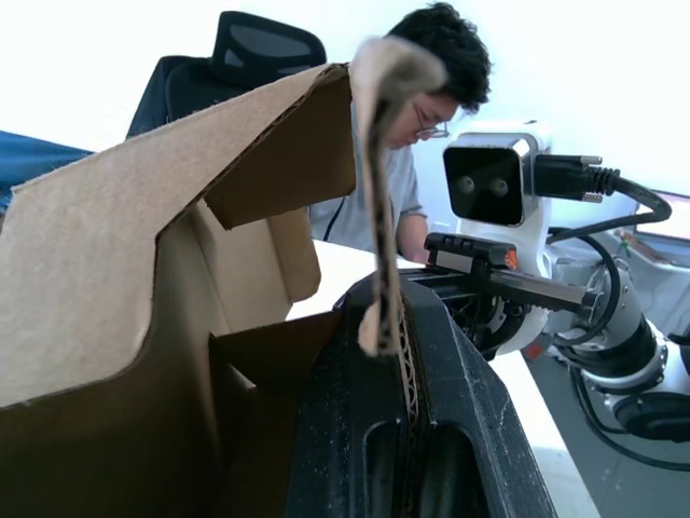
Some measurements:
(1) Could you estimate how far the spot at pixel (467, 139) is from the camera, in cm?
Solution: The distance between the lens and the spot at pixel (467, 139) is 19.4 centimetres.
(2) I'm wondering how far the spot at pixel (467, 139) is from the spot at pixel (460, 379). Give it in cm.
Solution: Between the spot at pixel (460, 379) and the spot at pixel (467, 139), the distance is 15.4 centimetres.
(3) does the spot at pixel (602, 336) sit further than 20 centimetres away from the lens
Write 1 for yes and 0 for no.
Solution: 1
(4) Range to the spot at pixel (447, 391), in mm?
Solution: Seen from the camera, the spot at pixel (447, 391) lies at a depth of 61 millimetres.
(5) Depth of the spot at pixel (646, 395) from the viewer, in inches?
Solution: The spot at pixel (646, 395) sits 12.5 inches from the camera.
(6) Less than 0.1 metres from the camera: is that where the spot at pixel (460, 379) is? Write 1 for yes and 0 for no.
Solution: 1
